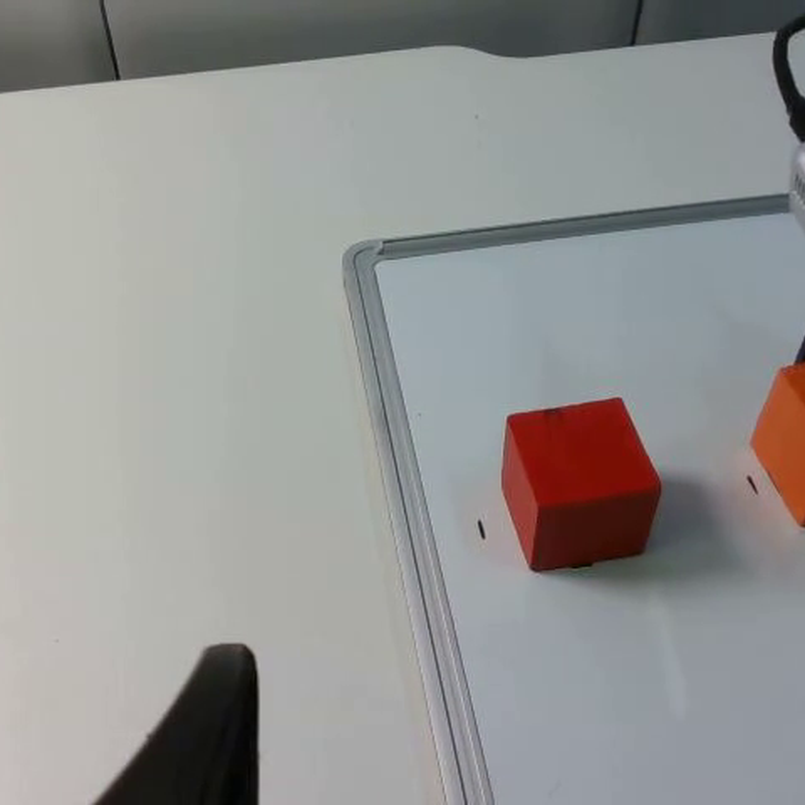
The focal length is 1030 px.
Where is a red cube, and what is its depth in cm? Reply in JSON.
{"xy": [579, 485], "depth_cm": 41.0}
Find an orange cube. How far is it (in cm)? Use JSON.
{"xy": [800, 440], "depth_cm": 44.2}
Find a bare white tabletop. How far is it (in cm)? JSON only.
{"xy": [66, 420], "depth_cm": 52.6}
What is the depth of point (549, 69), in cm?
72.6
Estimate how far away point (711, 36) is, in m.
0.81
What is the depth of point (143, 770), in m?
0.08
